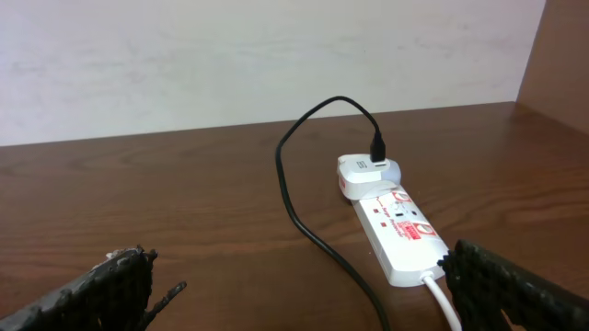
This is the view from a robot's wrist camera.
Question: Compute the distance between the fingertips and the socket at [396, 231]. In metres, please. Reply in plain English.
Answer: Straight-line range from the fingertips to the socket at [396, 231]: 0.239 m.

